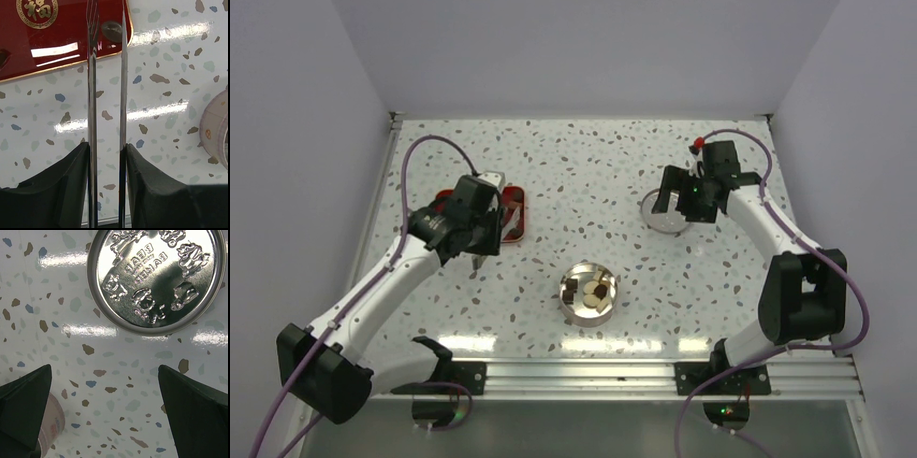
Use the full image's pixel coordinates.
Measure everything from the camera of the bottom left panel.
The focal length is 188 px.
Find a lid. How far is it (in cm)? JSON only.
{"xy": [155, 280], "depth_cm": 20.2}
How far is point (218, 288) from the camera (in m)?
0.179
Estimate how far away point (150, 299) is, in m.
0.210
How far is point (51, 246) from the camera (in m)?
0.231
